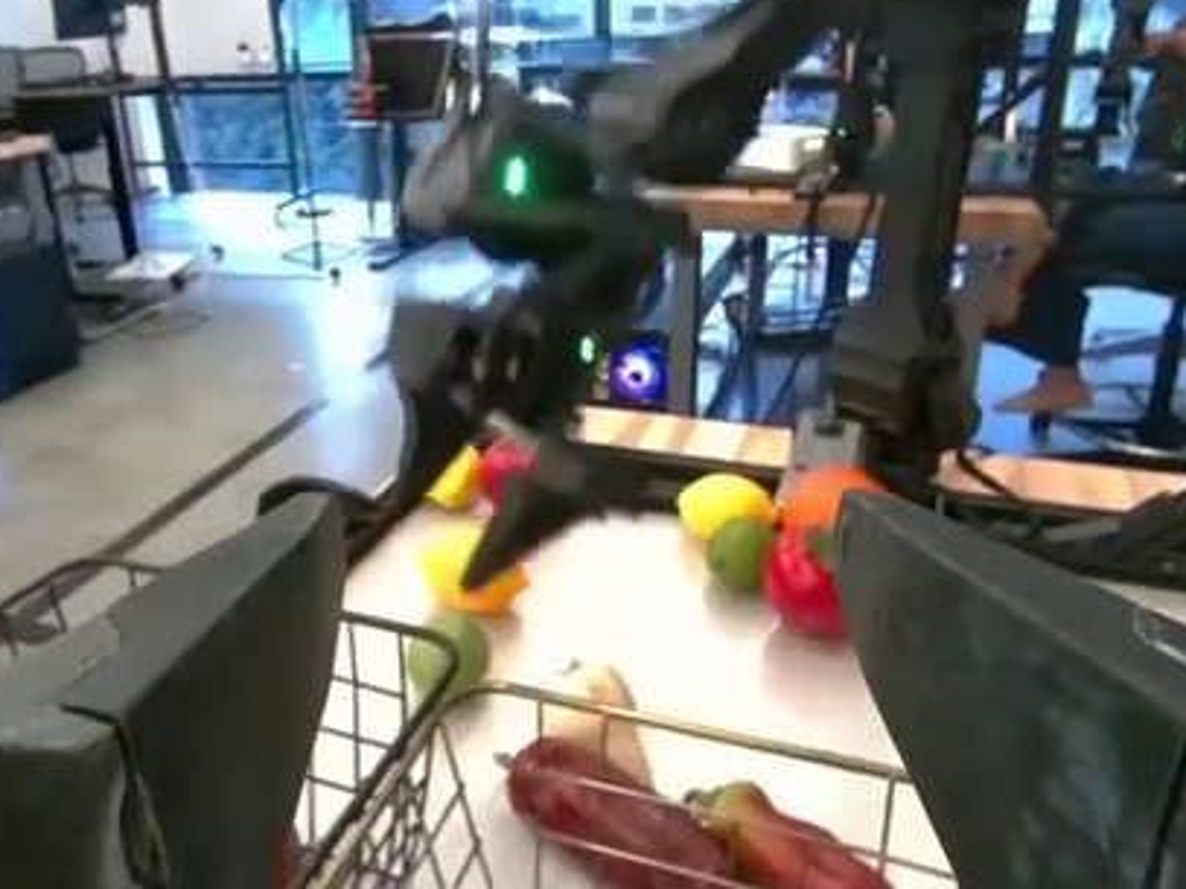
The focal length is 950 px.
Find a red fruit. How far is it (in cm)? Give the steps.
Location: (799, 584)
Opposite edges: (772, 547), (834, 639)
Span in the image = √((834 − 772)² + (639 − 547)²) = 111 px
Real span ≈ 6.4 cm
Distance from the camera = focal length × real span / span in the image = 950 × 6.4 / 111 = 54.8 cm
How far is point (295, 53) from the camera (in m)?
4.99
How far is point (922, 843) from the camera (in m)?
0.45
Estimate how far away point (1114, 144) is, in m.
2.42
